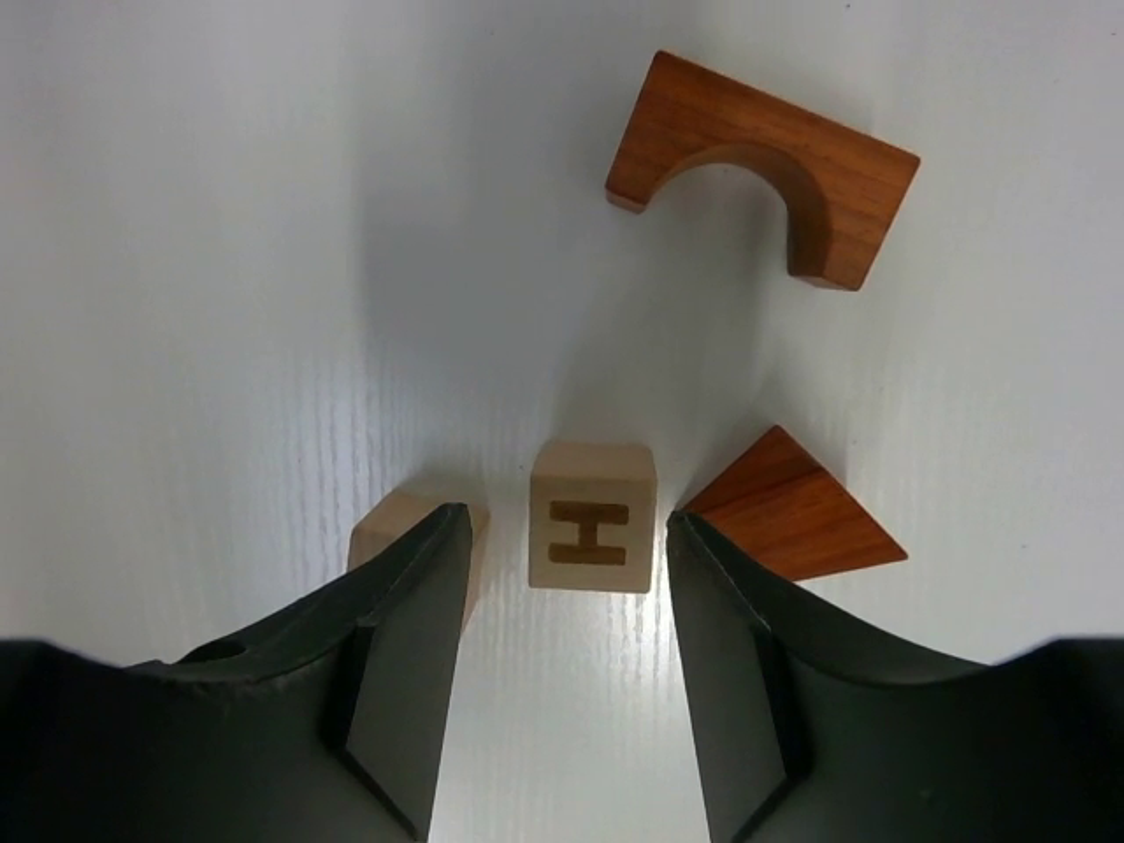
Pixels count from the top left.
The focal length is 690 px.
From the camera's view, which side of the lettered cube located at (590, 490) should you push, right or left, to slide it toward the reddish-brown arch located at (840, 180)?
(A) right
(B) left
B
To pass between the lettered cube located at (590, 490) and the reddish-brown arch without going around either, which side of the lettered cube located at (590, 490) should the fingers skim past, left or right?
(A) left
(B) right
B
